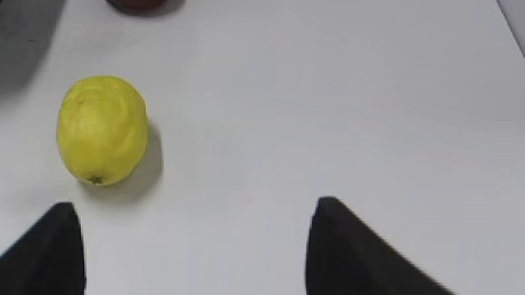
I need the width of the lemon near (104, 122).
Best guess: 54 mm.

